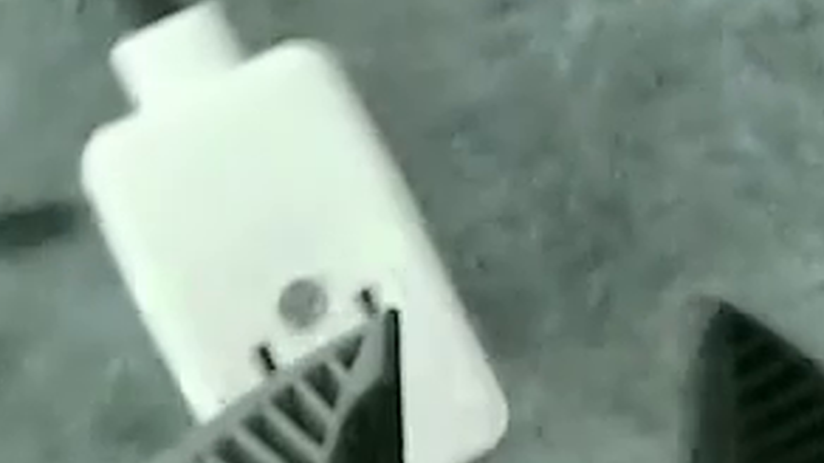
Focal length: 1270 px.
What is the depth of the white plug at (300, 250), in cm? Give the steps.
Physical size ≈ 3.0 cm
Edges: (150, 326), (410, 196)
Size in pixels = √((410 − 150)² + (326 − 196)²) = 291 px
Depth = focal length × physical size ÷ size in pixels = 1270 × 3.0 ÷ 291 = 13.1 cm
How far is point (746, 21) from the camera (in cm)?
17.8
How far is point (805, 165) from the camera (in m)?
0.178
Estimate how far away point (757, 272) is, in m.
0.174
